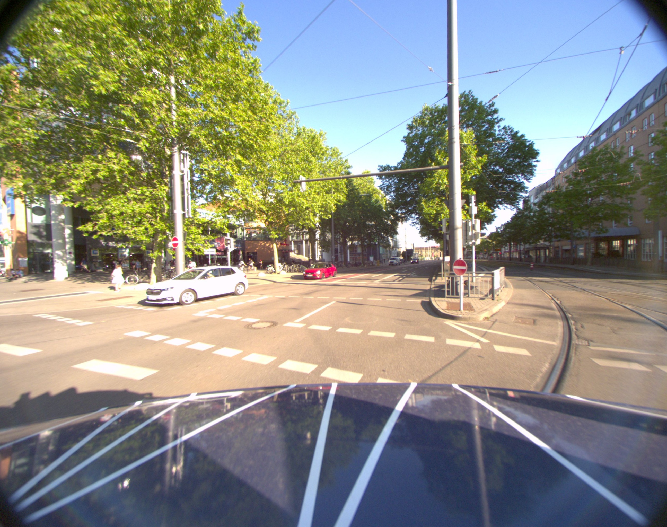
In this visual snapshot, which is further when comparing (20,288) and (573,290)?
(20,288)

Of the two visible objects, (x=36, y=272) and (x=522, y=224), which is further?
(x=522, y=224)

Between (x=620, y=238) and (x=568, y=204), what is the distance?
70.6 feet

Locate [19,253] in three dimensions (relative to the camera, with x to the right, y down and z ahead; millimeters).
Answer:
(-35776, -1433, 26580)

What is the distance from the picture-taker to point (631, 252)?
37.7 meters

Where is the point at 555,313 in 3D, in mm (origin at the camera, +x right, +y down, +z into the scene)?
(6848, 1470, 7279)

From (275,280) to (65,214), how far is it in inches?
848

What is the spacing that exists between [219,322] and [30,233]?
39.2 metres

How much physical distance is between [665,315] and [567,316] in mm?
2864

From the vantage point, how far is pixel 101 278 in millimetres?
23469

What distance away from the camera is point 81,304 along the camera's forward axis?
10.4m

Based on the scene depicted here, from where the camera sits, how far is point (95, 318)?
7.74 m

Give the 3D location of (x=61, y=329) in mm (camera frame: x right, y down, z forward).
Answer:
(-7473, 1724, 6406)

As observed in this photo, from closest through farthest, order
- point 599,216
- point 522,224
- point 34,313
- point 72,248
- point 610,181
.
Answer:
point 34,313 < point 610,181 < point 599,216 < point 72,248 < point 522,224

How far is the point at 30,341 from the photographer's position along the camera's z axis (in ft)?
17.8

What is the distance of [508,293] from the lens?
441 inches

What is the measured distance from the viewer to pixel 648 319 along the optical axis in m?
6.41

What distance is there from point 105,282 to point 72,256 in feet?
44.1

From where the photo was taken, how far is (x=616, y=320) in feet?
20.9

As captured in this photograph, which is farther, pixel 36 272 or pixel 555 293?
pixel 36 272

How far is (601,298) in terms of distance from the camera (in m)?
9.58

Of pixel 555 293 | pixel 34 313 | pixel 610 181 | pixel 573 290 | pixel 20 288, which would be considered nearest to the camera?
pixel 34 313

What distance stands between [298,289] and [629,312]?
13.1 meters
